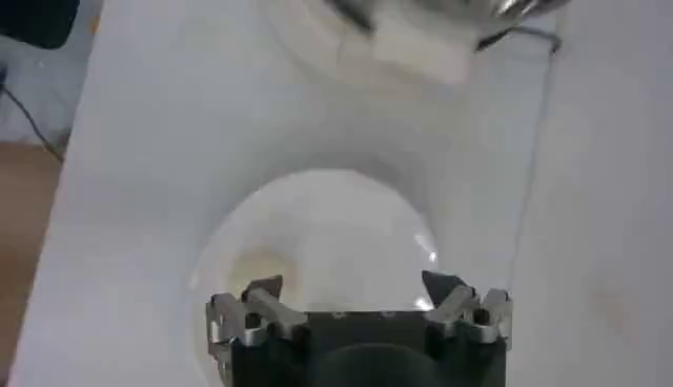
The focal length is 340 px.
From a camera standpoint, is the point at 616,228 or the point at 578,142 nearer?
the point at 616,228

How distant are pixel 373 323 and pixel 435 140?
38.8 cm

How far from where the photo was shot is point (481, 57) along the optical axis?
498 millimetres

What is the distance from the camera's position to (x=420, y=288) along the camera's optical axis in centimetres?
46.1

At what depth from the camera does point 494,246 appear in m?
0.511

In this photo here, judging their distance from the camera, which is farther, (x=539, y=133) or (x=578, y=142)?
(x=539, y=133)

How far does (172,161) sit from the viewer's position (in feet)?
1.213

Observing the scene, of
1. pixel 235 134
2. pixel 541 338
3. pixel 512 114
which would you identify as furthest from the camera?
pixel 512 114

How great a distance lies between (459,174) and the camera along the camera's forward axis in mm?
488

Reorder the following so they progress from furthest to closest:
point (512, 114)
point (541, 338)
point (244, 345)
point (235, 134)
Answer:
point (512, 114) > point (541, 338) > point (235, 134) > point (244, 345)

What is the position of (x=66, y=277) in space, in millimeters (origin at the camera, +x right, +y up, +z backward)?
(-274, -79, -341)

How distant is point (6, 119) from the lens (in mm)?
758

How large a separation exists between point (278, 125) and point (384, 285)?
243 mm

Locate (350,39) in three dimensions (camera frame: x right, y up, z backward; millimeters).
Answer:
(10, 132, -283)

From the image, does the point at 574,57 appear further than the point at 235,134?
Yes

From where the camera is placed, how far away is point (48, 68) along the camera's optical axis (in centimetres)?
74.1

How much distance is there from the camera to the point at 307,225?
41.2 centimetres

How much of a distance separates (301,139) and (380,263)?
187 mm

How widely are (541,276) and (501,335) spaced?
42.9cm

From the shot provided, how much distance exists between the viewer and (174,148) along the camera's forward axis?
370 mm

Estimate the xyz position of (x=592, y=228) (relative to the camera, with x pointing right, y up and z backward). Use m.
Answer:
(0.325, -0.039, -0.435)

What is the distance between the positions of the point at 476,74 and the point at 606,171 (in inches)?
8.39

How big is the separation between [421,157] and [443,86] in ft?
0.346
